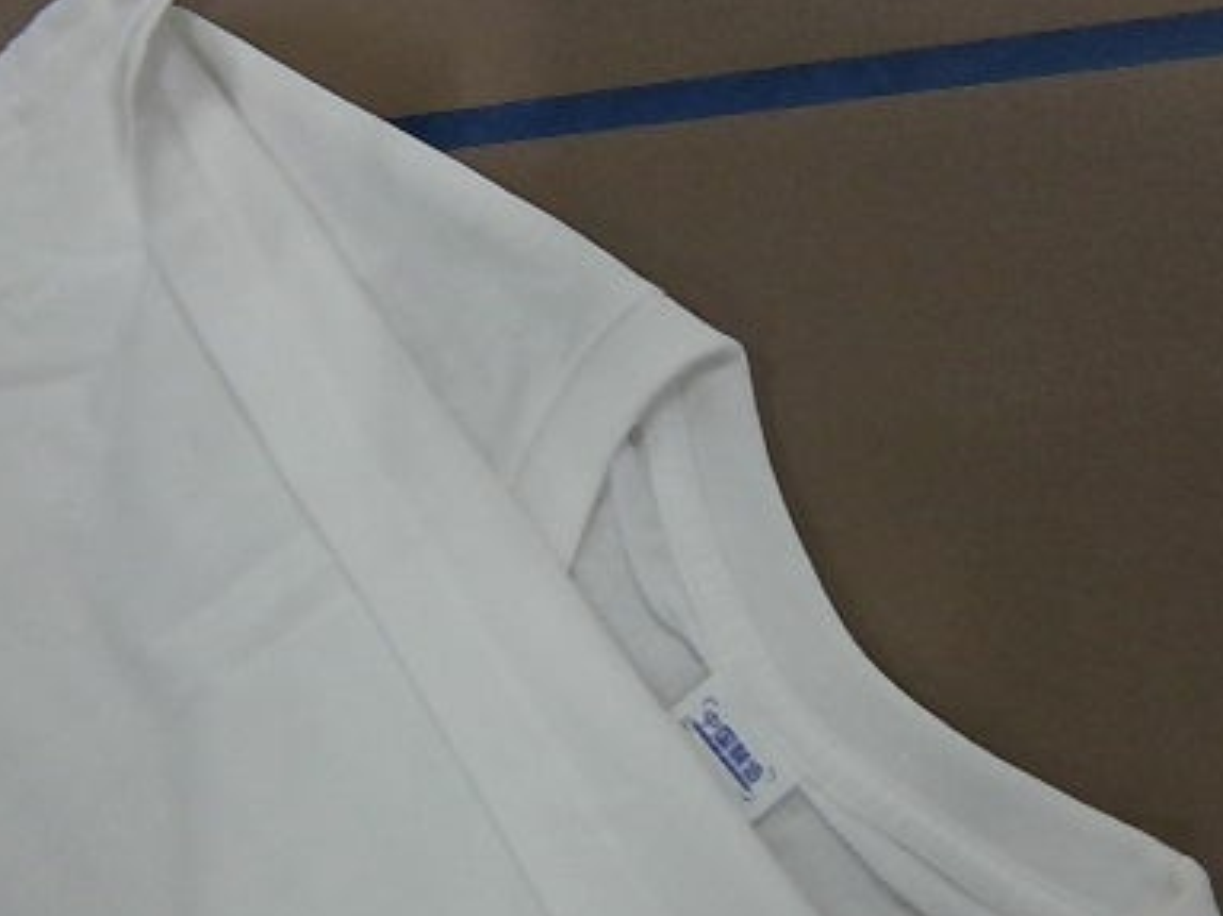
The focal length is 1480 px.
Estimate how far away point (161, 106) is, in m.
0.368
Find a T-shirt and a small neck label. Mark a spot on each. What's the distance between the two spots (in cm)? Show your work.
T-shirt: at (276, 700), depth ≈ 34.2 cm
Small neck label: at (729, 729), depth ≈ 32.0 cm
Offset in the image plane ≈ 10.5 cm
Depth offset = 34.2 − 32.0 = 2.2 cm
Total distance = √(offset in the image plane² + depth offset²) = √(10.5² + 2.2²) = 10.7 cm
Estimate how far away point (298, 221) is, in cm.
35.4
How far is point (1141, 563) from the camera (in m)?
0.310
